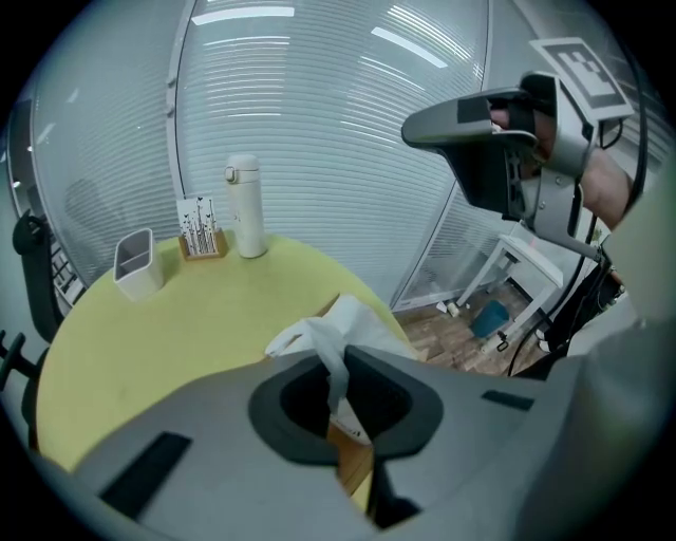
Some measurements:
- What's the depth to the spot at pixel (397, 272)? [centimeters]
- About 84.6 cm.
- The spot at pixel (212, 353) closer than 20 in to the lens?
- yes
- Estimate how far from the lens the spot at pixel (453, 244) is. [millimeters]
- The camera is 809 mm from the spot at pixel (453, 244).
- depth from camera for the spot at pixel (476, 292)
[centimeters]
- Roughly 140.5 cm from the viewpoint.
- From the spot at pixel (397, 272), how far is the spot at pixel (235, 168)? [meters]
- Roughly 0.828 m.
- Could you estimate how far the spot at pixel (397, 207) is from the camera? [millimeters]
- I'd estimate 592 mm.
